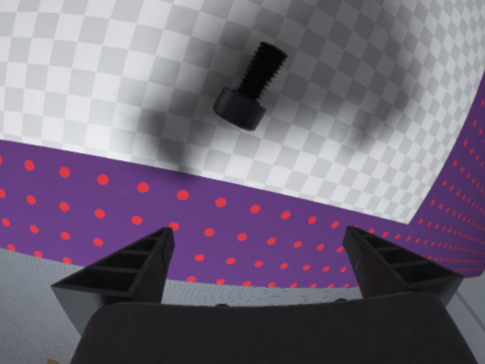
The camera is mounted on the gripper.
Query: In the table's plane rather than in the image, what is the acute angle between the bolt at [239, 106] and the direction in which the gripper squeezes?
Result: 60 degrees.
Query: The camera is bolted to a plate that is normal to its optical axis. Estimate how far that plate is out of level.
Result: 32 degrees.
